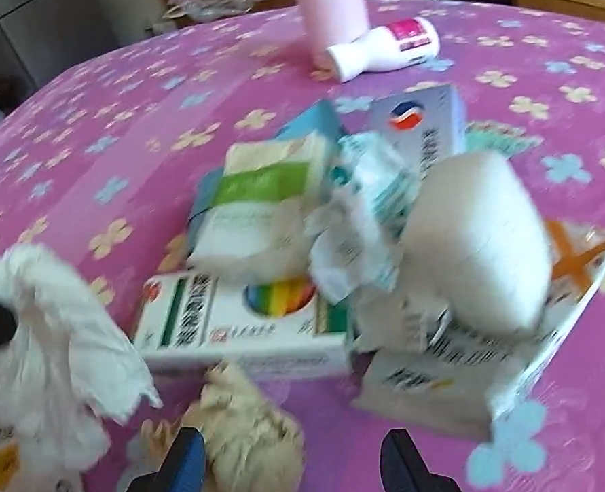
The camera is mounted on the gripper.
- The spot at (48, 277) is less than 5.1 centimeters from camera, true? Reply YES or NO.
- NO
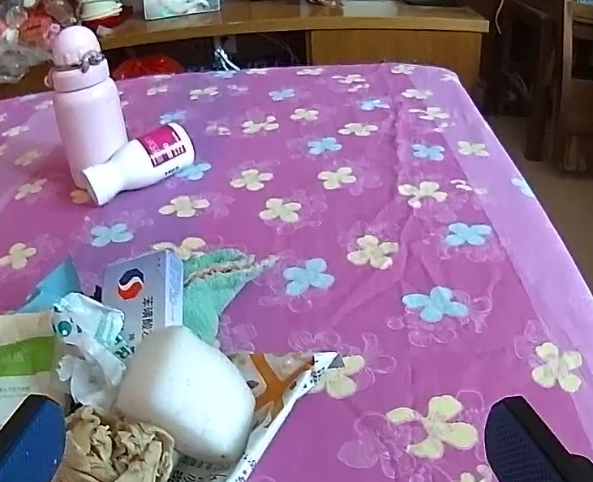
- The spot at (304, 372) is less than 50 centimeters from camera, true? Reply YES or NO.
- YES
